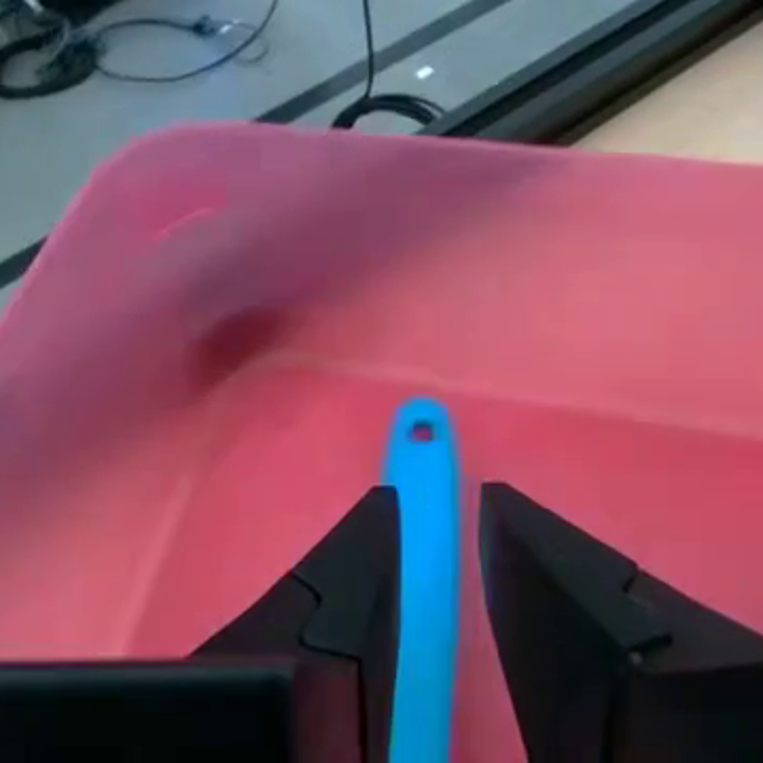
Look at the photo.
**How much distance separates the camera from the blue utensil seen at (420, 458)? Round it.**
Approximately 15 cm

